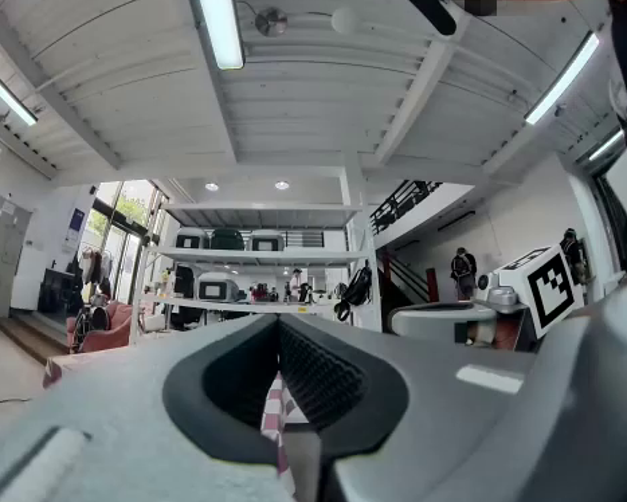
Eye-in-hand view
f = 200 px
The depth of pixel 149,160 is 2.07 m.
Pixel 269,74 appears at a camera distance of 1.37 m.
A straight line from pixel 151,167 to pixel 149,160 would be 0.12 m long.
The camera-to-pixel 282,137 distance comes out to 2.20 m.
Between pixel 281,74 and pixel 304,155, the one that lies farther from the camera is pixel 304,155.
